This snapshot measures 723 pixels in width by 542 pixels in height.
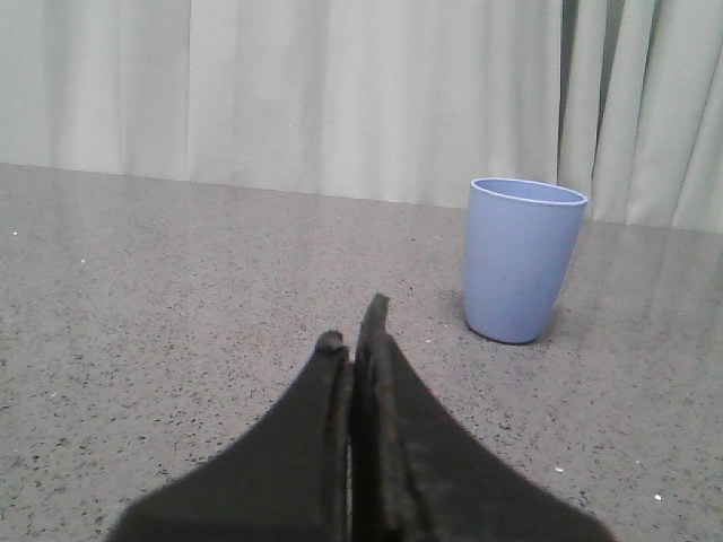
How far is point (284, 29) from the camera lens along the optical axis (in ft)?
2.352

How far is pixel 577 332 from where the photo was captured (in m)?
0.425

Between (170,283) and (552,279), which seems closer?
(552,279)

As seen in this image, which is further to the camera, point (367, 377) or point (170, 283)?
point (170, 283)

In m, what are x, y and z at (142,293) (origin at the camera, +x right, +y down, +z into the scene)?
(-0.162, 0.035, 0.412)

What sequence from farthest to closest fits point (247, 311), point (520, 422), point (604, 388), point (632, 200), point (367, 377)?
point (632, 200), point (247, 311), point (604, 388), point (520, 422), point (367, 377)

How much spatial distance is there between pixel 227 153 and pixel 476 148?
1.137 ft

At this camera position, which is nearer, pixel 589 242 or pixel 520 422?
pixel 520 422

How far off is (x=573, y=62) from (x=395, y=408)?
76.0cm

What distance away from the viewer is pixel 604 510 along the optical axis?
244 mm

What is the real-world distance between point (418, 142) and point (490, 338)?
432 mm

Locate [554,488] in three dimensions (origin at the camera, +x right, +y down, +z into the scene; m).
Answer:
(0.087, 0.111, 0.255)

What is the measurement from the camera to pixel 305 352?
350 mm

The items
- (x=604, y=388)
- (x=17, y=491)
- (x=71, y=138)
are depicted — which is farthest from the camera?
(x=71, y=138)

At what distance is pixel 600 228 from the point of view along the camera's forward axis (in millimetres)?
776

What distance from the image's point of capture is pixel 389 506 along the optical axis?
0.067m

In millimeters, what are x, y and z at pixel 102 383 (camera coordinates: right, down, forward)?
(-138, 73, 296)

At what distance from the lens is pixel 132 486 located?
0.229 metres

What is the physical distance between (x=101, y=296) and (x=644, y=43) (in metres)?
0.721

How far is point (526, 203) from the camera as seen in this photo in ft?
1.147

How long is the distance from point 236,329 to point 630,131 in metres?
0.649

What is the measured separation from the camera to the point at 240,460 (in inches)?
2.74
